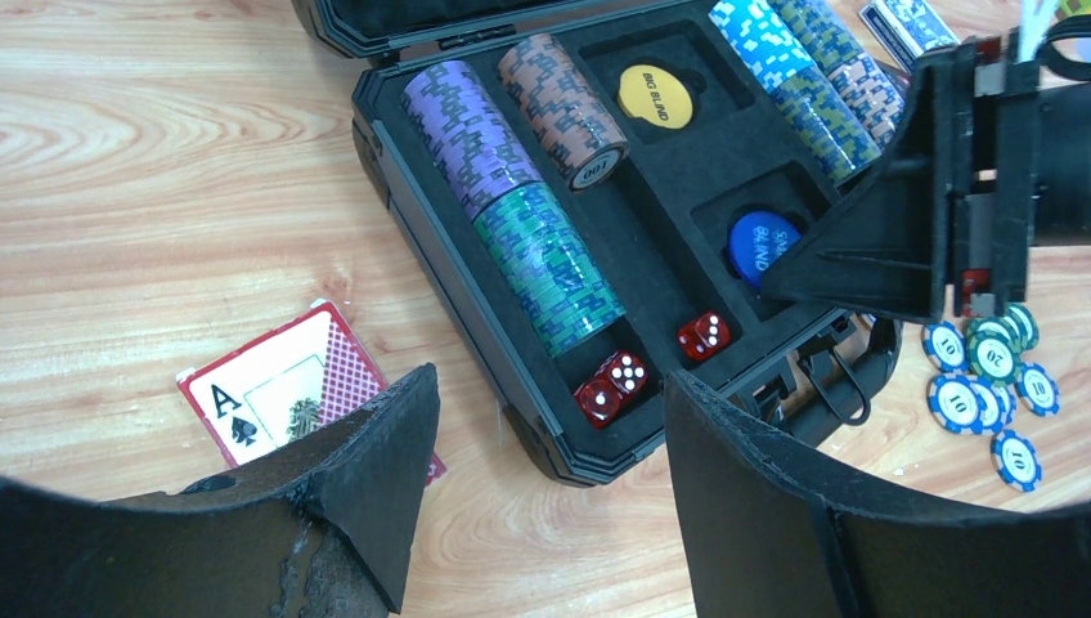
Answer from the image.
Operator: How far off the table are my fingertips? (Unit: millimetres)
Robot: About 123 mm.
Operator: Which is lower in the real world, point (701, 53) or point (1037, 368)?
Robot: Point (1037, 368).
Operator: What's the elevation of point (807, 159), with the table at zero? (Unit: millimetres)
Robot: About 53 mm.
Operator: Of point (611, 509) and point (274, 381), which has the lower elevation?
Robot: Point (611, 509).
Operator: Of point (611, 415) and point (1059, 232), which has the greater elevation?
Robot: Point (1059, 232).
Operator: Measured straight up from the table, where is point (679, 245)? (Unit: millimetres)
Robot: About 48 mm.
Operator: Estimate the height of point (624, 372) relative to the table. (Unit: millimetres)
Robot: About 48 mm.
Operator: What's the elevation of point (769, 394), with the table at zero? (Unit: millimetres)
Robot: About 45 mm.
